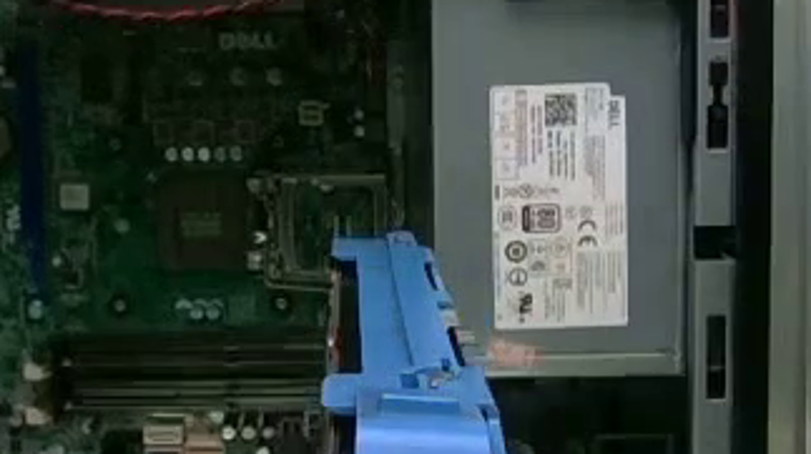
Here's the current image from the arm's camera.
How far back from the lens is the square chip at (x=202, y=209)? 455 millimetres
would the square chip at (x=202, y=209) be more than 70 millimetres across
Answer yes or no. no
